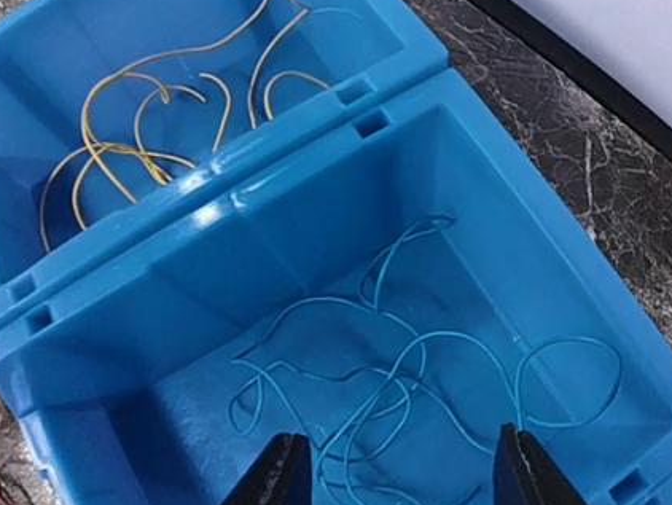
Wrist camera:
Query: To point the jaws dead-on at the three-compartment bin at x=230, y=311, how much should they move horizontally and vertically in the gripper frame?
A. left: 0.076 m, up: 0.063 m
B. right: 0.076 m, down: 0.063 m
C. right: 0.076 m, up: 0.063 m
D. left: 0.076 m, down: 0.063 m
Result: D
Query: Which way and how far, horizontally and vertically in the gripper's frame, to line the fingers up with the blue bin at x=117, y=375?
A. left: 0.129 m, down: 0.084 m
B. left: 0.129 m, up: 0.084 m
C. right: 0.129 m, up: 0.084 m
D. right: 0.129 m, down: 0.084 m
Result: A
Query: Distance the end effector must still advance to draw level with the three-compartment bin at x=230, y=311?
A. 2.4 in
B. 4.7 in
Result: B
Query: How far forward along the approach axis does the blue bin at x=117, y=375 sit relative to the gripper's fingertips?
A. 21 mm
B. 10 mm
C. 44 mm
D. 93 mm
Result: D
